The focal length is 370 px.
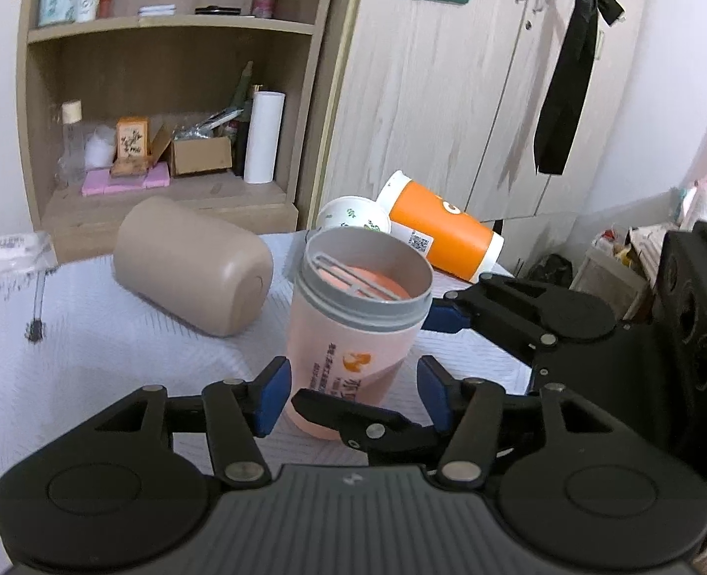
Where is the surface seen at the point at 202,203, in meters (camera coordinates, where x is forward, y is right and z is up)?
(0.582, -0.256, 0.142)

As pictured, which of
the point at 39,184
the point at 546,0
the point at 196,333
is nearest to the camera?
the point at 196,333

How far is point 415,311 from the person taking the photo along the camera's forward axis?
0.147m

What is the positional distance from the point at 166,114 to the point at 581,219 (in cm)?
143.4

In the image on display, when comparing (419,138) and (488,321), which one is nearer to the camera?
(488,321)

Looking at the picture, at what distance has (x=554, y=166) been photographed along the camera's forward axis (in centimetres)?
71.8

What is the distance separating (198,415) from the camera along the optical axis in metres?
0.086

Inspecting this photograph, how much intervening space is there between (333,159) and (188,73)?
1.348ft

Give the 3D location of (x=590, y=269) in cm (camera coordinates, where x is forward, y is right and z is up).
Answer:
(93.9, 70.4, 4.9)

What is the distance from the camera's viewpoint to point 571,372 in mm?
133

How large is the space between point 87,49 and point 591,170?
1558 millimetres

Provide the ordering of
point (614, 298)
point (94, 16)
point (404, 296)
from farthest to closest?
point (614, 298)
point (94, 16)
point (404, 296)

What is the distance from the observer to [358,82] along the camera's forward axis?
522 millimetres

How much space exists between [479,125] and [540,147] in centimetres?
15.6

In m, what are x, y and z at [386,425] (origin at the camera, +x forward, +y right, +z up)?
(0.134, 0.012, -0.052)

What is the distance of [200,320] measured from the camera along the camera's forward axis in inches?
9.02

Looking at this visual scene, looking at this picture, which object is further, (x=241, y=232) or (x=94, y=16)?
(x=94, y=16)

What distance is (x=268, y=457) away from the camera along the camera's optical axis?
18.8 centimetres

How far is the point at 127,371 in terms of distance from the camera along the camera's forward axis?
0.670 ft

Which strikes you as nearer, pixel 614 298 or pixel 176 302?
pixel 176 302

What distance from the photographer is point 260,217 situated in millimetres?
630

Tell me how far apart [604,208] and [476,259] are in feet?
3.870

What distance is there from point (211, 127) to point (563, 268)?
1215 millimetres
